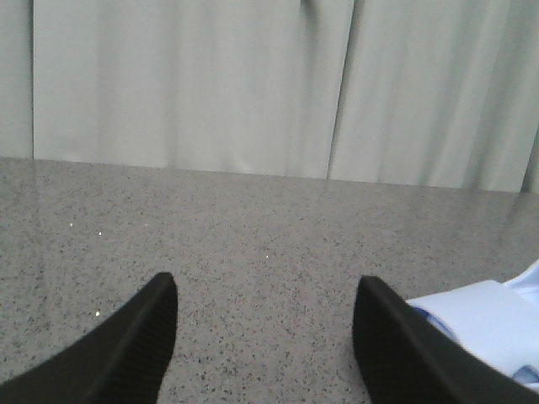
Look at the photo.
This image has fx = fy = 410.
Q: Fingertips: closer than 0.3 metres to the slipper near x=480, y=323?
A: yes
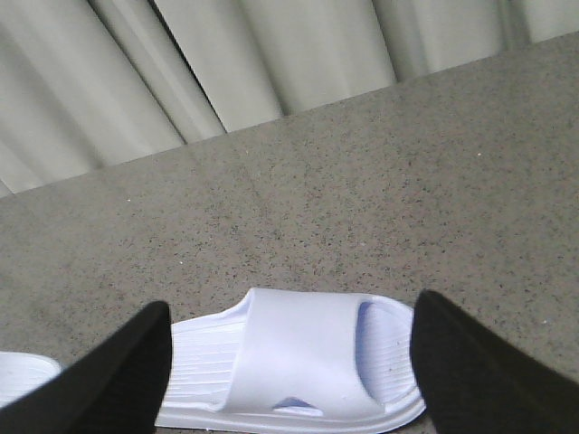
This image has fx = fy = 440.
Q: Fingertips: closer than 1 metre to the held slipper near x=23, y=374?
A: yes
